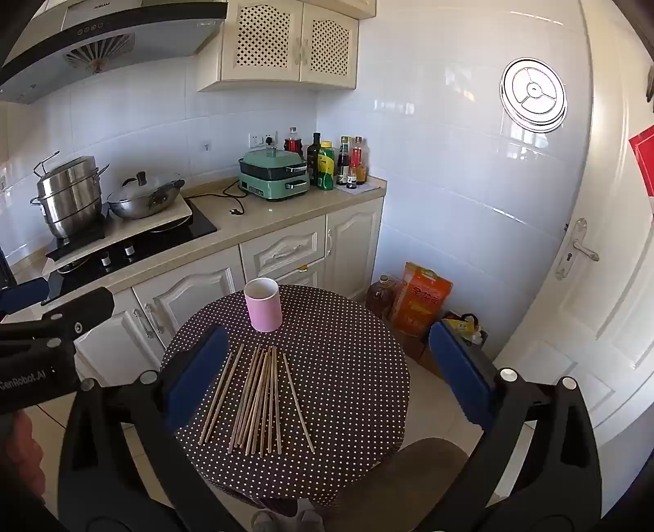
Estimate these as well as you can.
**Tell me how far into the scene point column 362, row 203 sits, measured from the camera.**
48.6 inches

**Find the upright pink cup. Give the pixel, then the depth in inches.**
column 264, row 305, 21.4 inches

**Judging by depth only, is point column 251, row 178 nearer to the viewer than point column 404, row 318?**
yes

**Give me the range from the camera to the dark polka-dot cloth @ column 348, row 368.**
19.3 inches

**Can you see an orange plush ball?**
no

